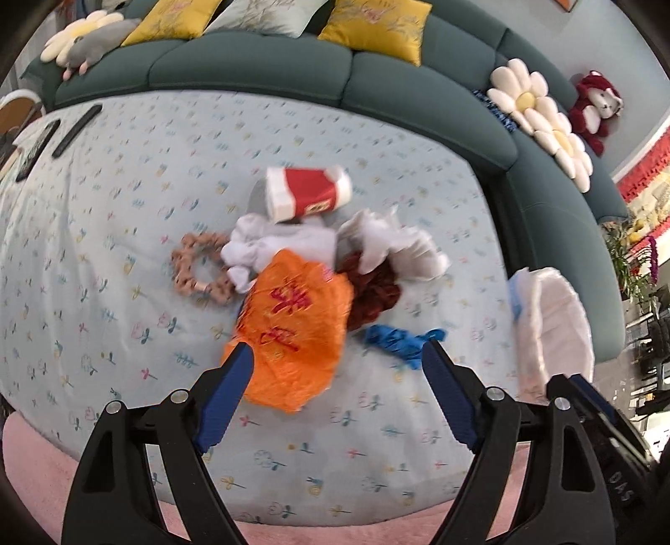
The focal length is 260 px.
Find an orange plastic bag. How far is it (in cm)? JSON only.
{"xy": [292, 327], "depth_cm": 19.1}
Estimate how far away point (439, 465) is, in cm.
19.4
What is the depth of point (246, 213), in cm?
26.2
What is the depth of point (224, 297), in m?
0.20
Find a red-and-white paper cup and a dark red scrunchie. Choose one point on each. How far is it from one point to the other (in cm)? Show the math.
Red-and-white paper cup: pixel (307, 193), depth ≈ 24.5 cm
Dark red scrunchie: pixel (372, 293), depth ≈ 23.1 cm
Difference in the image plane ≈ 11.4 cm
Depth difference = 24.5 − 23.1 = 1.4 cm
Straight-line distance = √(difference in the image plane² + depth difference²) = √(11.4² + 1.4²) = 11.5 cm
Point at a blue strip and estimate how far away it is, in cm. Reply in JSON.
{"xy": [398, 340], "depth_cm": 22.4}
